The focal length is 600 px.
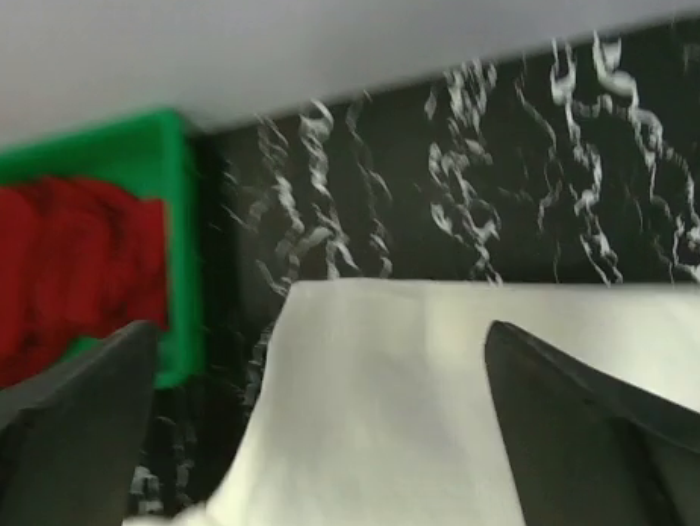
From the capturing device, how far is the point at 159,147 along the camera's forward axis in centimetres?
55.2

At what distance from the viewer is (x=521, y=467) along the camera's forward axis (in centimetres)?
12.8

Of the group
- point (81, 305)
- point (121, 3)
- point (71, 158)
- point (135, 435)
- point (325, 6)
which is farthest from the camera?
point (71, 158)

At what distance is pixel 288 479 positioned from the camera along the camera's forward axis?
47.5 cm

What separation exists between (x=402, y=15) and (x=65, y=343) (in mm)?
406

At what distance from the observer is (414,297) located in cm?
47.9

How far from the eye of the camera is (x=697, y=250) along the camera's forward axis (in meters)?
0.45

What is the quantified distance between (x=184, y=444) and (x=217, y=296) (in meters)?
0.13

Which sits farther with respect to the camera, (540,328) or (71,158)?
(71,158)

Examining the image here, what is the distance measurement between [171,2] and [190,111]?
147 millimetres

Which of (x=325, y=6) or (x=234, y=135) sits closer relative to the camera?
(x=325, y=6)

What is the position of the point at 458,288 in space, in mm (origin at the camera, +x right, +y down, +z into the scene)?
(85, 20, 475)

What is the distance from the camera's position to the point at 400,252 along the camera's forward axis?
0.50 metres

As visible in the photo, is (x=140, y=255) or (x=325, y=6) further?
(x=140, y=255)

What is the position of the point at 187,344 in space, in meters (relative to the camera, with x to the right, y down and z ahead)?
(-0.129, 0.065, 0.465)

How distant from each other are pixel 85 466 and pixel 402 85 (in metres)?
0.48

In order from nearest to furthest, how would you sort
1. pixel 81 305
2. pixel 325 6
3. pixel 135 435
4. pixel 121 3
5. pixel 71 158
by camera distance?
pixel 135 435 < pixel 121 3 < pixel 325 6 < pixel 81 305 < pixel 71 158

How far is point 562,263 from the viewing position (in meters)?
0.47

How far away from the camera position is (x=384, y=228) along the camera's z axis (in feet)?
1.67

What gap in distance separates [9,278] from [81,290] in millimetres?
71

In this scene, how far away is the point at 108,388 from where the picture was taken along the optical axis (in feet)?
0.38

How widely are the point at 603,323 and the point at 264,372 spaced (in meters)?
0.27

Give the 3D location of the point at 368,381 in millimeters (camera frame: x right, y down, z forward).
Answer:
(14, 92, 465)
